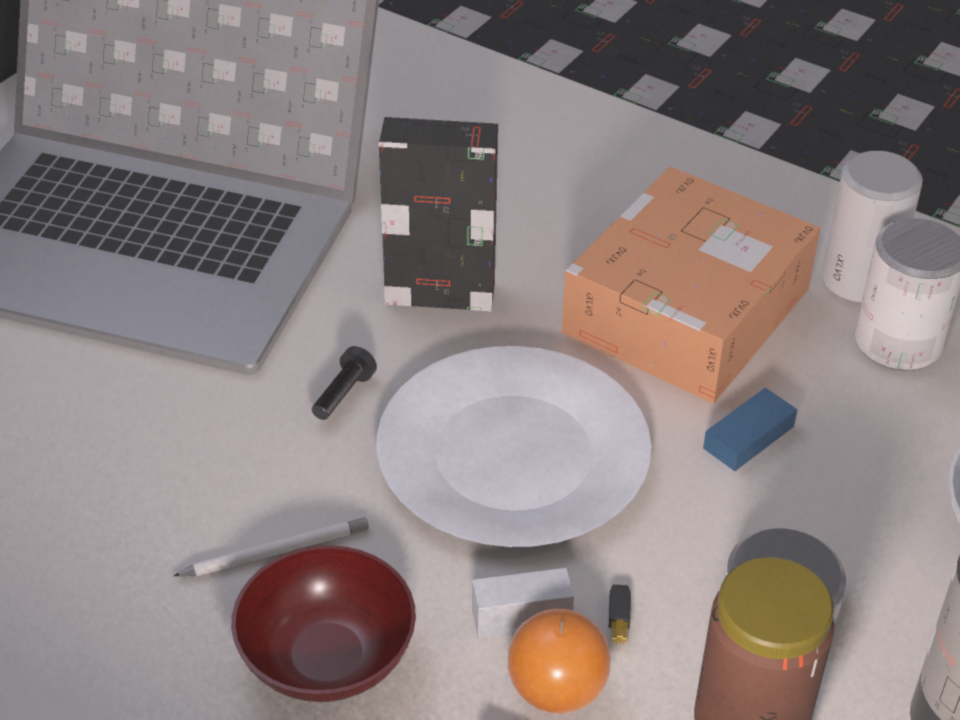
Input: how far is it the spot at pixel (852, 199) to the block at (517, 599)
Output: ~1.5 feet
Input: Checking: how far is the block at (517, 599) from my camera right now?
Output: ~3.9 feet
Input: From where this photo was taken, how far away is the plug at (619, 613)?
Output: ~3.9 feet
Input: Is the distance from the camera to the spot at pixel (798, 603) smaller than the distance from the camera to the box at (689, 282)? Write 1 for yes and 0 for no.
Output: 1
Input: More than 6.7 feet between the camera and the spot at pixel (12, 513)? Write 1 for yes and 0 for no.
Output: 0
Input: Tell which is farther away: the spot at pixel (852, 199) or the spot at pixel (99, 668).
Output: the spot at pixel (852, 199)
